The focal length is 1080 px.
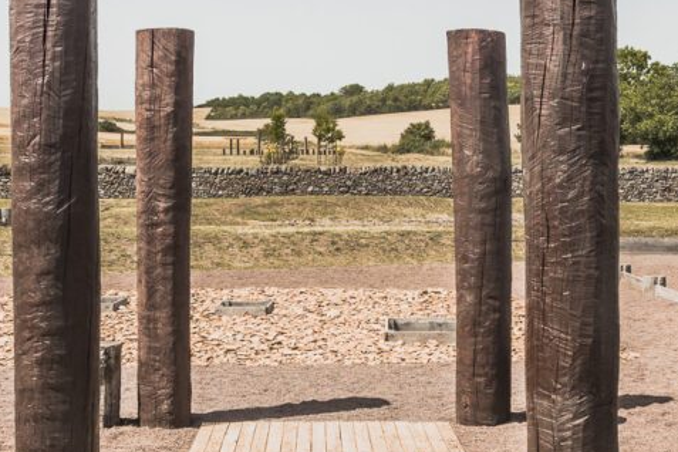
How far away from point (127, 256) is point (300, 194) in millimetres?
17598

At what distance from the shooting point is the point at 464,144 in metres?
9.41

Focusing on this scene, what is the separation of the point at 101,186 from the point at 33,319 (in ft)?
126

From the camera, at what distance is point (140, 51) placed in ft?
30.8

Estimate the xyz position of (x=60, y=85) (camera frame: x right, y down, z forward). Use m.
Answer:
(-1.53, -0.77, 5.87)

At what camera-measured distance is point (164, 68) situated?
30.5 ft

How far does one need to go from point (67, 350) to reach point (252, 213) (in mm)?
31265

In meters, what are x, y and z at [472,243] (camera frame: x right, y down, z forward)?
(1.18, 0.15, 9.56)

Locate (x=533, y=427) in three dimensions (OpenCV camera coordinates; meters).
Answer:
(1.12, 1.15, 6.25)

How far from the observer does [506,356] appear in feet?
32.6

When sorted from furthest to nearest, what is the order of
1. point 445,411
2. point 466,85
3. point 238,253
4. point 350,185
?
point 350,185
point 238,253
point 445,411
point 466,85

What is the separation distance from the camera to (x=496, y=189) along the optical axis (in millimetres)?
9484

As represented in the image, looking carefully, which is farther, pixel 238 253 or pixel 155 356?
pixel 238 253

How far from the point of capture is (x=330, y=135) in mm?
60623

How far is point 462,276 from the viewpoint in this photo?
31.8 feet

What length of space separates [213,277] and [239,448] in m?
14.5

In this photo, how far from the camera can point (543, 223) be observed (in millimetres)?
6012

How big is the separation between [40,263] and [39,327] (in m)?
0.36

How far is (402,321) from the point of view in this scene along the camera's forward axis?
15.5m

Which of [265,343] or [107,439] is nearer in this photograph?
[107,439]

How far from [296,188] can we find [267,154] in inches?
242

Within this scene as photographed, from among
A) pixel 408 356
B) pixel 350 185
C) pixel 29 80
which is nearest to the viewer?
pixel 29 80

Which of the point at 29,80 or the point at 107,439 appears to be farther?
the point at 107,439
